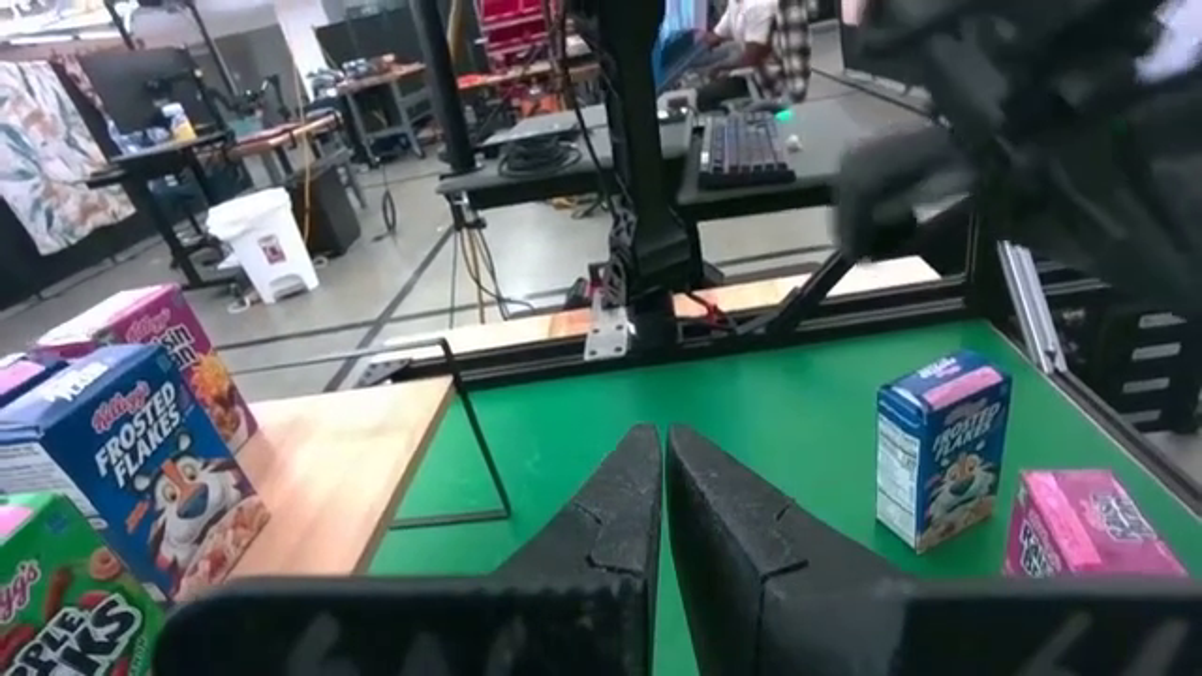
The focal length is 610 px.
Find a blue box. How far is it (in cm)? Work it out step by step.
Position in the image: (945, 404)
Edges: (878, 451), (1001, 451)
Size in the image = 1001 − 878 = 123 px
Actual size ≈ 8.2 cm
Depth = focal length × actual size / size in the image = 610 × 8.2 / 123 = 40.7 cm
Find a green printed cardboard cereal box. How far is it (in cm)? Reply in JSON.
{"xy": [81, 616], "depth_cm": 20.3}
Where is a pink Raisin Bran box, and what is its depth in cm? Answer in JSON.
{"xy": [1082, 534], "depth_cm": 27.1}
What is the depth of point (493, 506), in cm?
54.8
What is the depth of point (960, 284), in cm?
67.8
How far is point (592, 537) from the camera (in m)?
0.065
